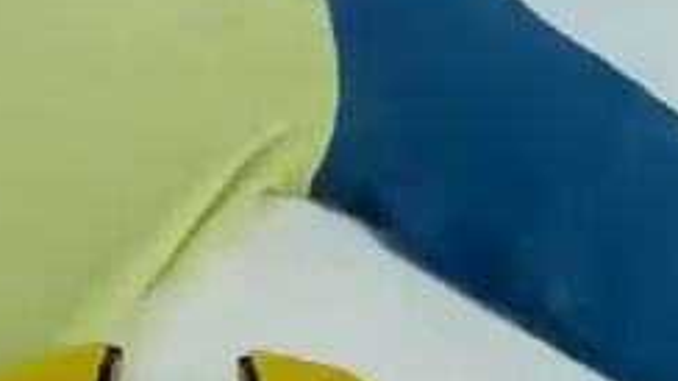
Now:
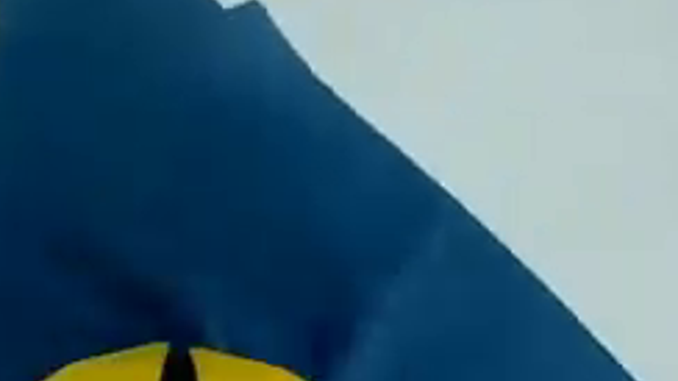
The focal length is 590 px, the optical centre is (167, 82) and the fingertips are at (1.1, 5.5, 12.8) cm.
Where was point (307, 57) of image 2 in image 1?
[536, 9]
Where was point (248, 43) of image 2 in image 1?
[499, 3]
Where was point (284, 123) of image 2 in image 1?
[549, 58]
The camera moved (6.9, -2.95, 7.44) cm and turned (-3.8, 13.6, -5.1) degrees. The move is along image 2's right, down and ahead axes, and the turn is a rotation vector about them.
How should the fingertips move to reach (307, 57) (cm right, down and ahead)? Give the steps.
In image 1: (536, 9)
Lens distortion: too large to triangulate
Depth by eye ≈ 18.9 cm
Right of the camera = (x − centre x) × depth / focal length = (307 − 167) × 18.9 / 590 = 4.5 cm
Down from the camera = (y − centre y) × depth / focal length = (57 − 82) × 18.9 / 590 = -0.8 cm
Offset = (right, down, depth) − fingertips = (4.5, -0.8, 18.9) − (1.1, 5.5, 12.8) = (3.4, -6.3, 6.1) cm
If I closed now, would that point be between the fingertips? no
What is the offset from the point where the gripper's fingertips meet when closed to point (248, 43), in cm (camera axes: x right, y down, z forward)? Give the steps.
In image 1: (499, 3)
Lens distortion: too large to triangulate
Depth by eye ≈ 18.8 cm
Right of the camera = (x − centre x) × depth / focal length = (248 − 167) × 18.8 / 590 = 2.6 cm
Down from the camera = (y − centre y) × depth / focal length = (43 − 82) × 18.8 / 590 = -1.2 cm
Offset = (right, down, depth) − fingertips = (2.6, -1.2, 18.8) − (1.1, 5.5, 12.8) = (1.5, -6.7, 6.0) cm
If I closed now, would that point be between the fingertips? no
